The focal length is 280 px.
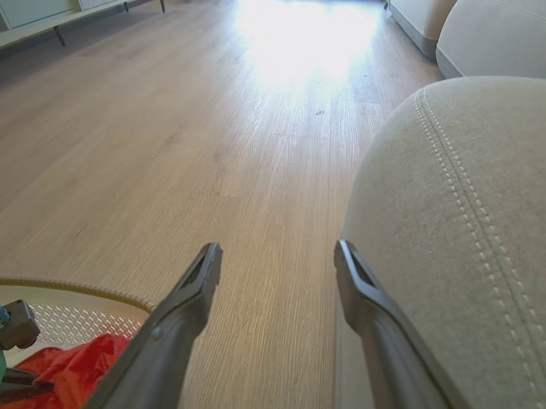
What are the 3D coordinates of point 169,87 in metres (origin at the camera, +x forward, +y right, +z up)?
(1.090, -0.401, 0.456)

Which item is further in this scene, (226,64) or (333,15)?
(333,15)

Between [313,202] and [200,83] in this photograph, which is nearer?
[313,202]

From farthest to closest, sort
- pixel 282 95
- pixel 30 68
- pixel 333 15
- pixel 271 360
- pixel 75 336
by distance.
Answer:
1. pixel 333 15
2. pixel 30 68
3. pixel 282 95
4. pixel 271 360
5. pixel 75 336

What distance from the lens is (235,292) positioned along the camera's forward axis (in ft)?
1.564

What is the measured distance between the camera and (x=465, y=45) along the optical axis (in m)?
0.945

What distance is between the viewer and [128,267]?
50.7 cm

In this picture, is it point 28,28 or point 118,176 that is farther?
point 28,28

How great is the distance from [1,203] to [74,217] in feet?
0.667

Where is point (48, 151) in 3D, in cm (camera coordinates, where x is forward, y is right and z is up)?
(77.6, -62.9, 14.9)

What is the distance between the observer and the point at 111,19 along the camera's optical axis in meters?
1.938

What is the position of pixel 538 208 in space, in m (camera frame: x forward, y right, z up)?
(0.139, 0.135, -0.002)

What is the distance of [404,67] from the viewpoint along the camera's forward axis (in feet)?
4.142

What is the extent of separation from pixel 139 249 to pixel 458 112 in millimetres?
534

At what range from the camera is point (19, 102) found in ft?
3.267

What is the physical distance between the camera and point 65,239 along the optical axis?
552 mm

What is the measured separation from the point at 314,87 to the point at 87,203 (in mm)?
865

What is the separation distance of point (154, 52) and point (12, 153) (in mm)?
896

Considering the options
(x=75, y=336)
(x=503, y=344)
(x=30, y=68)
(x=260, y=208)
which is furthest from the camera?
(x=30, y=68)

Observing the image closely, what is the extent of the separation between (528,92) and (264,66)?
1.186 metres

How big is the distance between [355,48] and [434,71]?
0.433 meters

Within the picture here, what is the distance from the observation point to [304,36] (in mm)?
1607

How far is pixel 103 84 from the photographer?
111.0 centimetres
